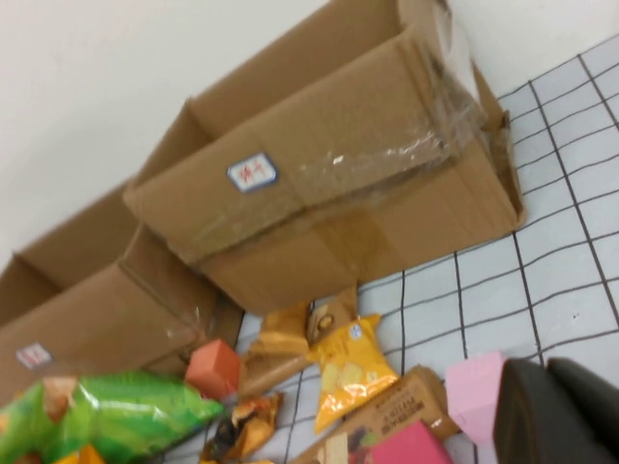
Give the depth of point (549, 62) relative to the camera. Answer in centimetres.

around 58.2 cm

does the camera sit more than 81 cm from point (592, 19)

nope

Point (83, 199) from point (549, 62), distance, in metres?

around 0.548 m

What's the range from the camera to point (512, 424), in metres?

around 0.107 m

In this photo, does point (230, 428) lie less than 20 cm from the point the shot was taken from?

nope

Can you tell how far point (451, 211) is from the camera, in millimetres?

around 452 mm

